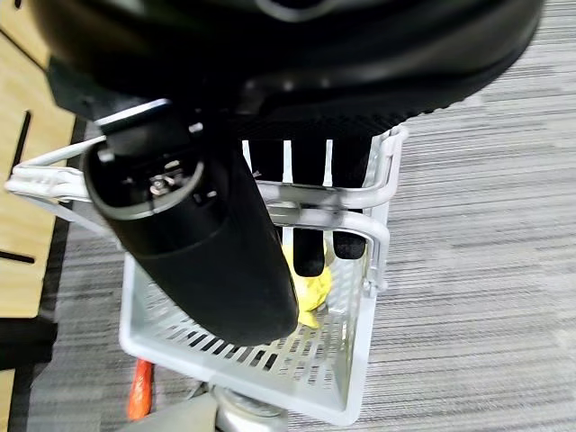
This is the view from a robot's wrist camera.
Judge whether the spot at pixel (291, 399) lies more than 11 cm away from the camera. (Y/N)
Y

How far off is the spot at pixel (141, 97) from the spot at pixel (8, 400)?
78.7 cm

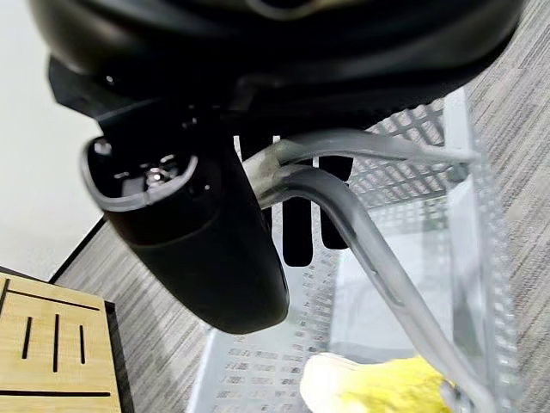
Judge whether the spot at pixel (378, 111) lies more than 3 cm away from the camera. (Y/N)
Y

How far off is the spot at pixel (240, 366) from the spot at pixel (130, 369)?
105.1 cm

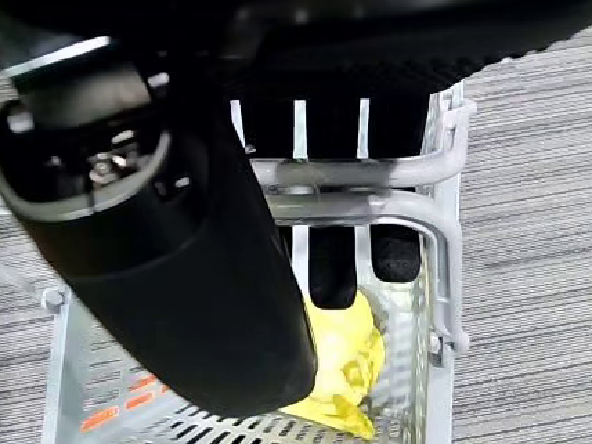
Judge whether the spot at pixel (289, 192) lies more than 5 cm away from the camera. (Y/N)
Y

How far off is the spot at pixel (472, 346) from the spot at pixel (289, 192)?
59.5 cm

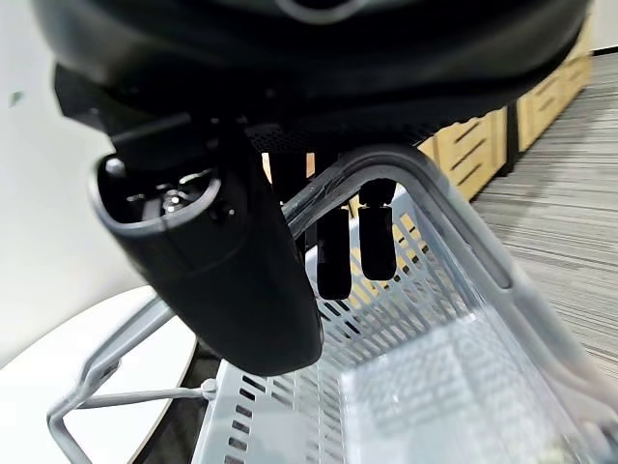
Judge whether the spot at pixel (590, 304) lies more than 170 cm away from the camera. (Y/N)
N

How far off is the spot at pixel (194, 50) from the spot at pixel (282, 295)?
5.1 cm

